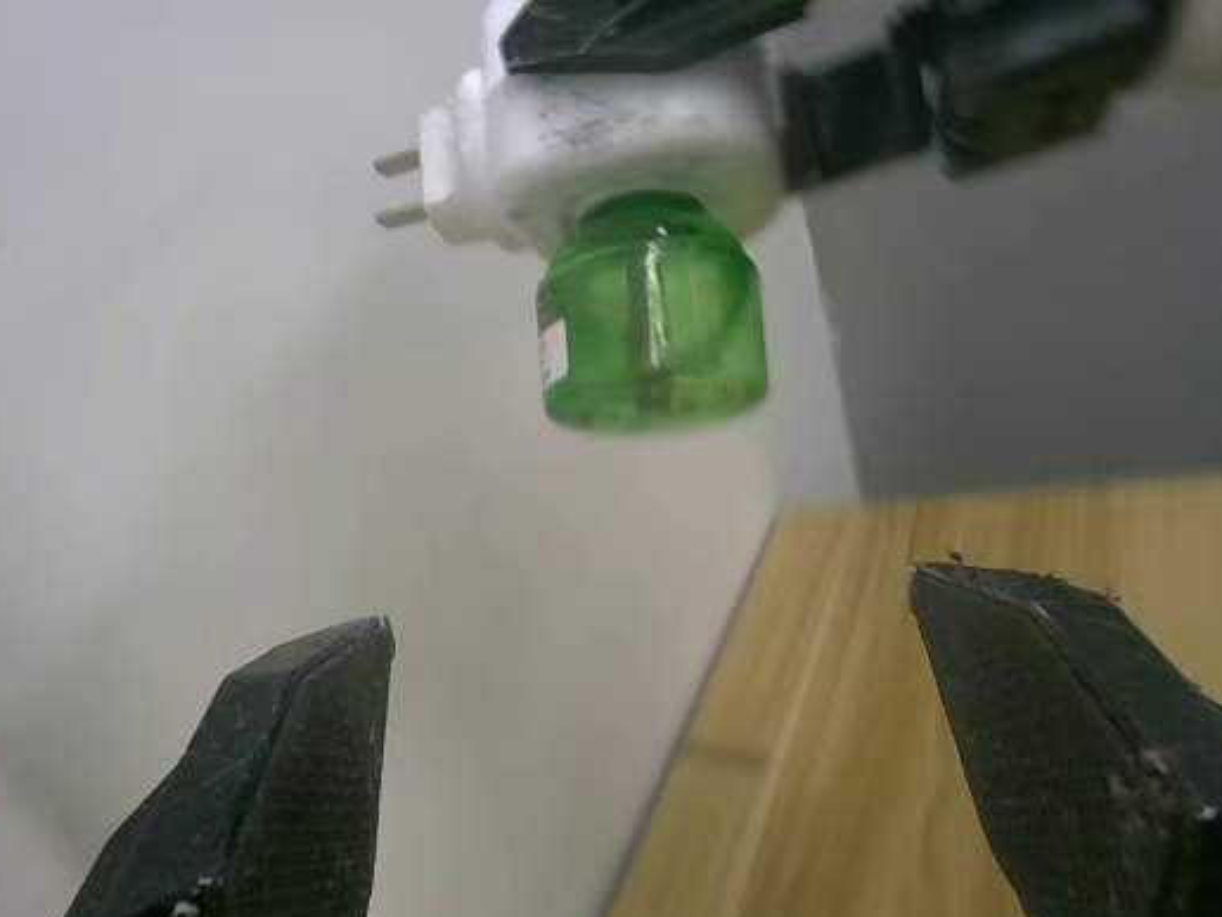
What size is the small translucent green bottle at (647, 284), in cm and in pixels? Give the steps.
Physical span ≈ 3.9 cm
Edge pixels: (641, 195), (659, 429)
Span in pixels = √((659 − 641)² + (429 − 195)²) = 235 px
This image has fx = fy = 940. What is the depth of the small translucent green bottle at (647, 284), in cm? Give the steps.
Depth = focal length × physical span ÷ span in pixels = 940 × 3.9 ÷ 235 = 15.6 cm
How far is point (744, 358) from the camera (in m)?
0.161
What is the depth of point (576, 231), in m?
0.160
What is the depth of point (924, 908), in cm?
33.2
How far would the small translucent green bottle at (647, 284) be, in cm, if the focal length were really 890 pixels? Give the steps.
Depth = focal length × physical span ÷ span in pixels = 890 × 3.9 ÷ 235 = 14.8 cm
